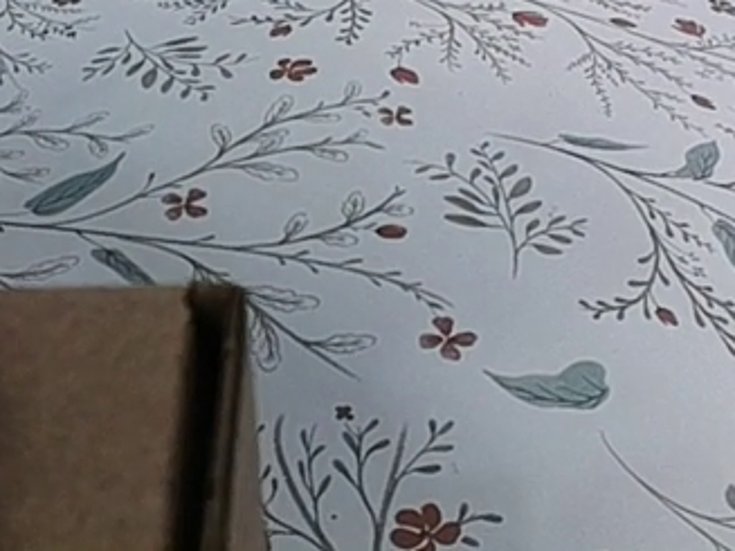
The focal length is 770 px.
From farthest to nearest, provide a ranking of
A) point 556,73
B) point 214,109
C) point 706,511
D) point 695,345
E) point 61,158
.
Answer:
1. point 556,73
2. point 214,109
3. point 61,158
4. point 695,345
5. point 706,511

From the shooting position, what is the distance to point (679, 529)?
144mm

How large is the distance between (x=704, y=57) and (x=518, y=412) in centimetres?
19.9

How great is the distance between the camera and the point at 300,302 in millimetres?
185

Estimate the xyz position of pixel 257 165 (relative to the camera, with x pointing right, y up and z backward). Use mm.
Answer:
(-32, 33, -223)

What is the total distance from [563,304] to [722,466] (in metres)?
0.06

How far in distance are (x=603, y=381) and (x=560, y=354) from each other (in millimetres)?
12

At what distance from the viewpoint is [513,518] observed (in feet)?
0.48

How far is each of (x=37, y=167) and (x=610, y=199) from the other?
174 mm

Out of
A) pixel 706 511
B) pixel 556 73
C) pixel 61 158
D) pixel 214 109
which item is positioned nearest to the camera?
pixel 706 511

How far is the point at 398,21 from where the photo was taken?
29.3 centimetres

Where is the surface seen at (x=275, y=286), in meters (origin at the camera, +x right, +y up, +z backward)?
(-0.023, -0.003, -0.188)

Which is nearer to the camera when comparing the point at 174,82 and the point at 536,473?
the point at 536,473

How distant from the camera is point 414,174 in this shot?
0.22 m

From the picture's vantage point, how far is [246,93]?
251mm

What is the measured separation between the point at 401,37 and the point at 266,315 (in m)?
0.15

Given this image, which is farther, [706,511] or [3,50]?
[3,50]

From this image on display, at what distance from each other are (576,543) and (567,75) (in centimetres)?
17.9

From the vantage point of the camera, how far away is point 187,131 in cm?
23.5

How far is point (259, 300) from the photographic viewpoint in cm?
18.4

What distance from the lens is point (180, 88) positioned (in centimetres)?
25.4

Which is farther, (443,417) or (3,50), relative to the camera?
(3,50)

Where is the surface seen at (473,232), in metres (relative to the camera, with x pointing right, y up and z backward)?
(0.028, 0.011, -0.204)
